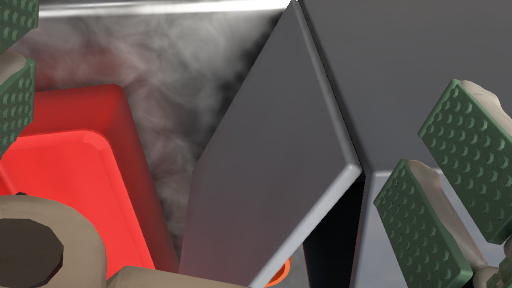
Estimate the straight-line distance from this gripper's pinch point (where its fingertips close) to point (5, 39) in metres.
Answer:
0.06

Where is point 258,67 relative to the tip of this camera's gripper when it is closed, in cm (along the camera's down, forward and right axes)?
(-7.6, 38.4, 0.8)

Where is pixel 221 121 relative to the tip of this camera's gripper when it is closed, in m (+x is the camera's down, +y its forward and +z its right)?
(-0.017, 0.454, -0.041)

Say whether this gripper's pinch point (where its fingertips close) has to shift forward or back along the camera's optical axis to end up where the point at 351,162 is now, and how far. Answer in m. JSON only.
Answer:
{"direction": "forward", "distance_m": 0.119}

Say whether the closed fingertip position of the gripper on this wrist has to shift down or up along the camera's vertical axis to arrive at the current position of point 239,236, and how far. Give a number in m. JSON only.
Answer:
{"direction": "down", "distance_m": 0.089}

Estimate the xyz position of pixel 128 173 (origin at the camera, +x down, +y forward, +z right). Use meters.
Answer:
(0.037, 0.548, -0.160)

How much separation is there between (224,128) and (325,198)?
30.8 centimetres

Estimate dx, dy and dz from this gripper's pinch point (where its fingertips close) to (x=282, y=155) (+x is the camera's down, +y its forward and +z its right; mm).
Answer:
(22, 211, 25)

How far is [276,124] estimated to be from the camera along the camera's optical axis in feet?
1.25

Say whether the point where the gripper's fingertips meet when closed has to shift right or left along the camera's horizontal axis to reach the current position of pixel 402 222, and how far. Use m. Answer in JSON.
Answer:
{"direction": "right", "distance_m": 0.050}

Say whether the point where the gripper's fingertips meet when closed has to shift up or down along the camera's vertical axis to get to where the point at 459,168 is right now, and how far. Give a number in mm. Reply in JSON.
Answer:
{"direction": "down", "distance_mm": 20}

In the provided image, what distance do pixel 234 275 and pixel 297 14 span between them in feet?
0.88

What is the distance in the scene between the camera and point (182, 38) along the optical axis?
537 millimetres

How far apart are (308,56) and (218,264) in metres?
0.19

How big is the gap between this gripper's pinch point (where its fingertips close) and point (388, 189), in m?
0.06

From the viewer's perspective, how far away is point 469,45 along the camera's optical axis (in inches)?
14.16

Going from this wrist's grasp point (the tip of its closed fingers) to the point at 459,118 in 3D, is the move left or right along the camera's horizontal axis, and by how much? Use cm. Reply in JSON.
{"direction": "right", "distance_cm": 6.0}

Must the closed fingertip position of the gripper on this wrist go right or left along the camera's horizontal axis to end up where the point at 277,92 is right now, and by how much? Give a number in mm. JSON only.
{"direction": "right", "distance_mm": 25}

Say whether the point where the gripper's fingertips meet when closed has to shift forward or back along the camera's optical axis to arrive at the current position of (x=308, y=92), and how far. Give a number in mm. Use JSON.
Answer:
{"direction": "forward", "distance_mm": 212}

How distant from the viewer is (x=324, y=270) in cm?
53.1
